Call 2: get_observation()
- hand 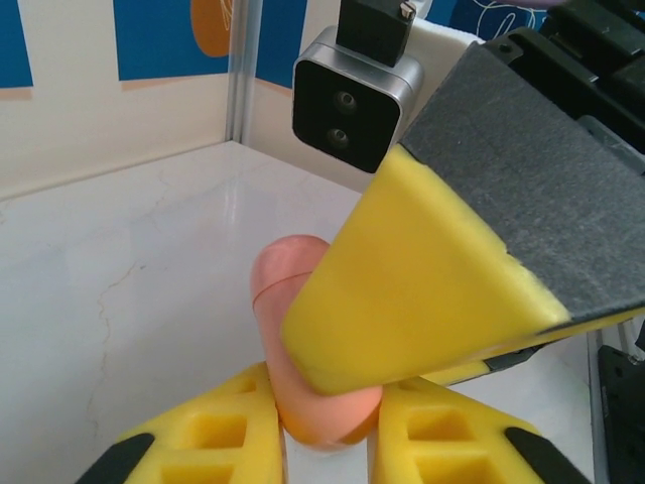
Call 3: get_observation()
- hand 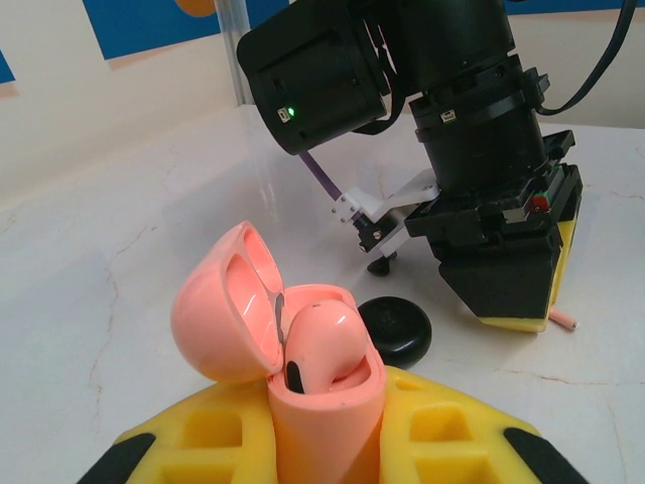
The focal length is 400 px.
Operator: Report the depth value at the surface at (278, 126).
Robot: About 204 mm.
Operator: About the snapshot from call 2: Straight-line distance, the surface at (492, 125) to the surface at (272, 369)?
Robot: 59 mm
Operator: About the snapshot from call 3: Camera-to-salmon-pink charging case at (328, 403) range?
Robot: I'd say 61 mm.
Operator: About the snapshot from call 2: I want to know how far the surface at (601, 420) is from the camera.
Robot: It's about 384 mm away.
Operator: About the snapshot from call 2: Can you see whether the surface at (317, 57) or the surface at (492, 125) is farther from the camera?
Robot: The farther one is the surface at (317, 57).
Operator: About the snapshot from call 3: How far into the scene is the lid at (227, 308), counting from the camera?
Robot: It's about 58 mm away.
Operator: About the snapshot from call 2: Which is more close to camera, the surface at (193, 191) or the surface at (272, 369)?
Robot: It looks like the surface at (272, 369) is nearer.
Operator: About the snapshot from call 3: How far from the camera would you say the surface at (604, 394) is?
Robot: Estimated at 200 mm.
